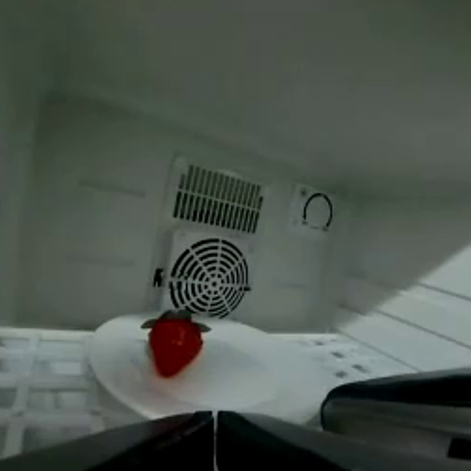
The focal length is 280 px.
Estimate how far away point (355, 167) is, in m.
0.232
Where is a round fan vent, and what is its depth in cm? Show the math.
Location: (209, 276)
Endpoints: (209, 239), (209, 314)
Span in pixels = 314 − 239 = 75 px
Actual span ≈ 6.7 cm
Depth = focal length × actual span / span in pixels = 280 × 6.7 / 75 = 25.0 cm
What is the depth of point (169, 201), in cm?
22.4
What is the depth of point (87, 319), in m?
0.217
